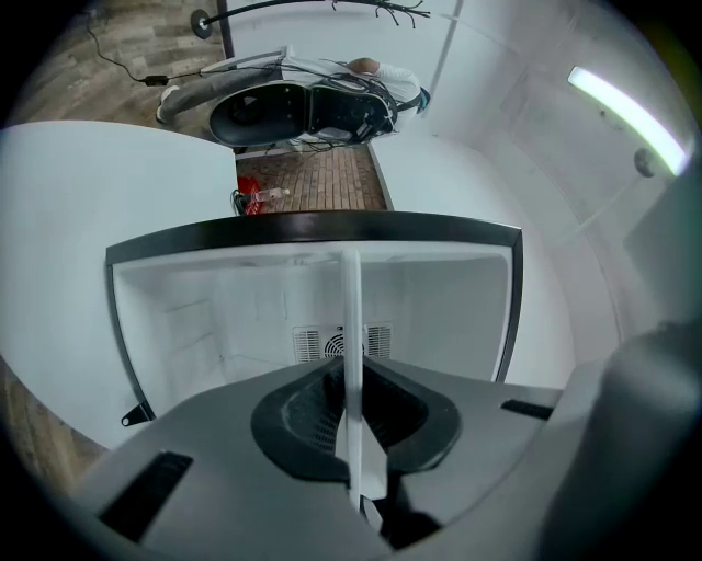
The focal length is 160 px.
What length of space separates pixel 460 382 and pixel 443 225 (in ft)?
0.33

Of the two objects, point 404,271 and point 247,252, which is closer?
point 247,252

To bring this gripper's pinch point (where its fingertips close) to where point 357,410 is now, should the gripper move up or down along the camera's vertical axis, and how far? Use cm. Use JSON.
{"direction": "down", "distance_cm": 2.9}

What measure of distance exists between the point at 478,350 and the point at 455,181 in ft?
5.50

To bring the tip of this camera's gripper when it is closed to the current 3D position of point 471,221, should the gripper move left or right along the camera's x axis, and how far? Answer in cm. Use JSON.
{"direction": "right", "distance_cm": 8.9}

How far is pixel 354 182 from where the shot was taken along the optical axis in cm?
124.9

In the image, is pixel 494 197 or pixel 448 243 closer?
pixel 448 243

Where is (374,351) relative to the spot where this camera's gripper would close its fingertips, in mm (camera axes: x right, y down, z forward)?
(43, 100, 218)

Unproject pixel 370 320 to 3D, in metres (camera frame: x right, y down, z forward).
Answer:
(0.040, 0.085, 0.325)

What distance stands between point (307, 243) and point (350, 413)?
11.0cm

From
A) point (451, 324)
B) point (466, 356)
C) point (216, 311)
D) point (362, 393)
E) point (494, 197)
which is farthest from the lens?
point (494, 197)

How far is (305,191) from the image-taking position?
116.2cm

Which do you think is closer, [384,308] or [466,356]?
[466,356]

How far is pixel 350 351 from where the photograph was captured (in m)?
0.09

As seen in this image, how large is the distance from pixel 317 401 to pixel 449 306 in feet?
0.63

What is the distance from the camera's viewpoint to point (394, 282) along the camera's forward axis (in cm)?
32.2

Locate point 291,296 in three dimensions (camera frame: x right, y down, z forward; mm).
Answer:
(-114, 35, 307)

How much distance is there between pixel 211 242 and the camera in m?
0.10

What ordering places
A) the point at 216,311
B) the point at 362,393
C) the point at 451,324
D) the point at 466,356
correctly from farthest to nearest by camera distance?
the point at 216,311 → the point at 451,324 → the point at 466,356 → the point at 362,393

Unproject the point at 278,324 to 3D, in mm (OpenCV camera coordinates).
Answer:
(-144, 93, 309)

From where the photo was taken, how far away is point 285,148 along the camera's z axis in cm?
129.5

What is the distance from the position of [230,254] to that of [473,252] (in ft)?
0.61

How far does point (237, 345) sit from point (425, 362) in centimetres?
36.0

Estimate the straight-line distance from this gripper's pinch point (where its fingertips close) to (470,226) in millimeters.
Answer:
129

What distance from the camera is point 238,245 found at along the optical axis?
0.352 ft

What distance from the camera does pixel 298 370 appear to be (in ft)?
0.28

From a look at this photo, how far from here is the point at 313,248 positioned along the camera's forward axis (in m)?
0.10
